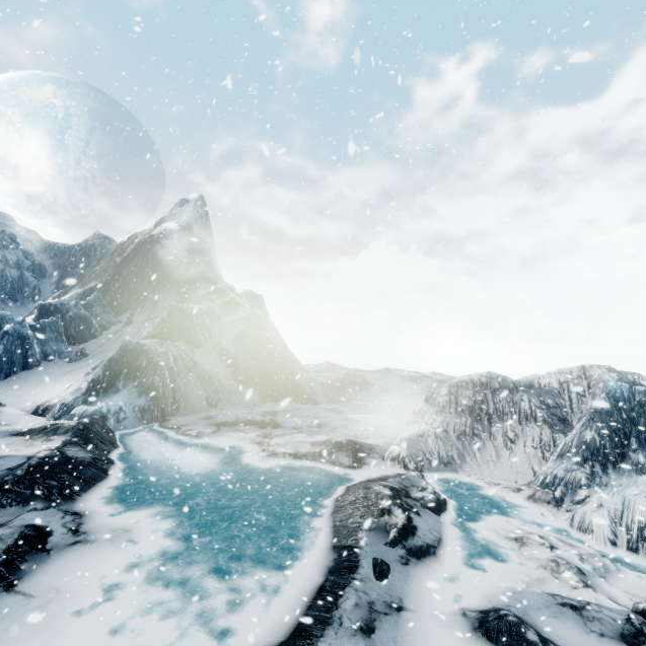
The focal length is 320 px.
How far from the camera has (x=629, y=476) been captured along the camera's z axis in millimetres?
13469

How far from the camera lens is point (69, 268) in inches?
2855

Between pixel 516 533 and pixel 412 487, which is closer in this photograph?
pixel 516 533

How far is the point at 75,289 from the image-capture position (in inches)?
1733

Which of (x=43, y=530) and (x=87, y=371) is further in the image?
(x=87, y=371)

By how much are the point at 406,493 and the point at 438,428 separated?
286 inches

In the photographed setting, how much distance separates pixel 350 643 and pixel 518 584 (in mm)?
5099

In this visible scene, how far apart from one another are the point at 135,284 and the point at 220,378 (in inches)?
961

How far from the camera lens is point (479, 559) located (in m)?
9.68

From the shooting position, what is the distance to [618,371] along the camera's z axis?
66.1 ft

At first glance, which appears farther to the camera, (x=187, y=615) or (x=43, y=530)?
(x=43, y=530)

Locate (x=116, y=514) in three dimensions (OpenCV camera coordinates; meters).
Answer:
(-6.91, 6.41, 10.85)

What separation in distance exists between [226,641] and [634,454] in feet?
56.8

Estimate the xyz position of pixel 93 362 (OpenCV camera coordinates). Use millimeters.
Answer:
(-21235, 3695, 30095)

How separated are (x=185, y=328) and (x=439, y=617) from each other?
3324cm

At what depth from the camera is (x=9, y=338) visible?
28.6 m

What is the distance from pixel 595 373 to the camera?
65.7 ft

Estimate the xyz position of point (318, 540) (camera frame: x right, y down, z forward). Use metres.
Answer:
(-0.13, 6.74, 10.07)

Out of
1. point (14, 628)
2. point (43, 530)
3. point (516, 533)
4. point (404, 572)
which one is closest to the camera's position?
point (14, 628)

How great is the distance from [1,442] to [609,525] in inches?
1016

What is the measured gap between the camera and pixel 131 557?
877cm

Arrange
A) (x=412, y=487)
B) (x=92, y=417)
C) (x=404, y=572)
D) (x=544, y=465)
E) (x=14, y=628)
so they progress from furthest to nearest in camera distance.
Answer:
1. (x=92, y=417)
2. (x=544, y=465)
3. (x=412, y=487)
4. (x=404, y=572)
5. (x=14, y=628)

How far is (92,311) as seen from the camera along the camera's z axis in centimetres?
3973
